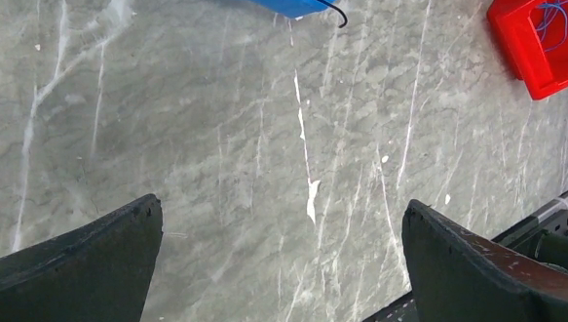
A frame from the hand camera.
For the surface at [42, 76] versus the surface at [322, 45], the deeper object is the surface at [322, 45].
Out of the surface at [225, 141] and the surface at [359, 257], closest to the camera is the surface at [225, 141].
The z-distance from the camera to the surface at [284, 105] is 297 millimetres.
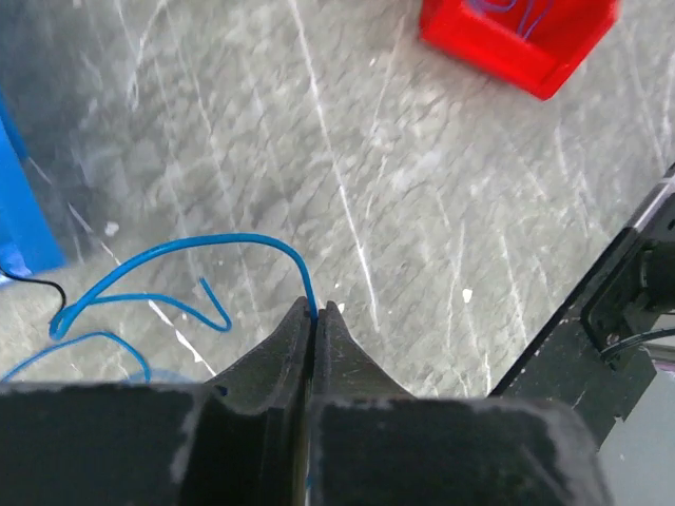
For the surface at [225, 191] versus the surface at [651, 46], the deeper object is the surface at [651, 46].
Out of the surface at [619, 141] and the surface at [524, 26], closest to the camera is the surface at [524, 26].
The z-distance from the camera to the surface at [581, 258] is 400 millimetres.
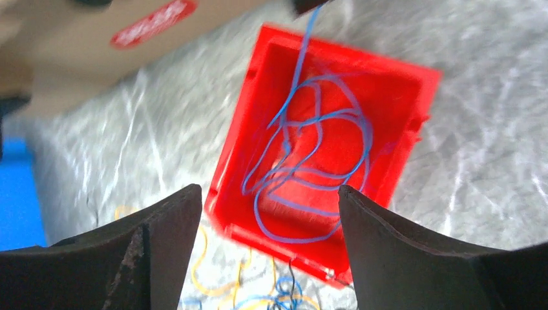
For the surface at [410, 70] versus the surface at [455, 19], the deeper object is the surface at [455, 19].
Out of the surface at [190, 276] and the surface at [419, 199], closest to the camera is the surface at [419, 199].
The z-distance from the camera to the surface at [53, 132] is 338 millimetres.
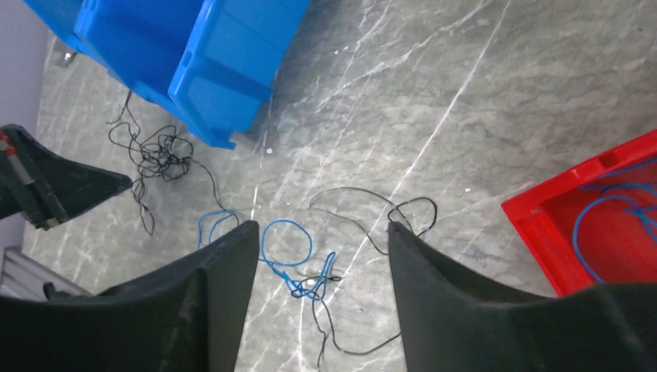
For the surface at [305, 22] versus the surface at [633, 48], the deeper object is the surface at [305, 22].
Out of the surface at [177, 308] and the surface at [135, 139], closest to the camera is the surface at [177, 308].
The z-distance from the camera to the surface at [447, 80] is 282 millimetres.
